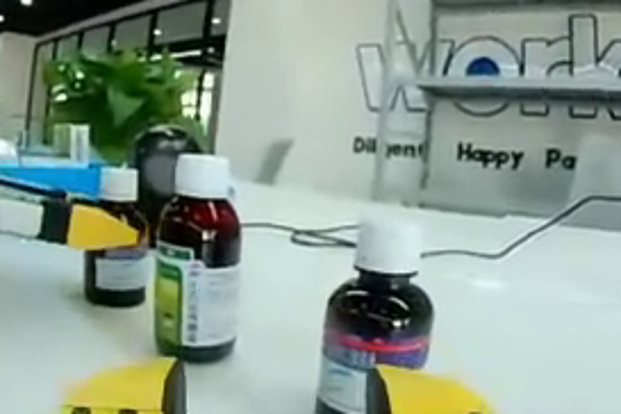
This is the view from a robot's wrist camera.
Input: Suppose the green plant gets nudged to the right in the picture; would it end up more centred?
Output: Yes.
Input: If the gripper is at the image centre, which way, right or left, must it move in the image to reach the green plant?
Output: Left.
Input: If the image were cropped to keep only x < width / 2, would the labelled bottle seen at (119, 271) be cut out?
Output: No.
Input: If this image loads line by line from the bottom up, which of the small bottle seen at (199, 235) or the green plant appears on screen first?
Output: The small bottle.
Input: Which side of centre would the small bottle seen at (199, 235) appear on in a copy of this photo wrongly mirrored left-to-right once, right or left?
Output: Right.
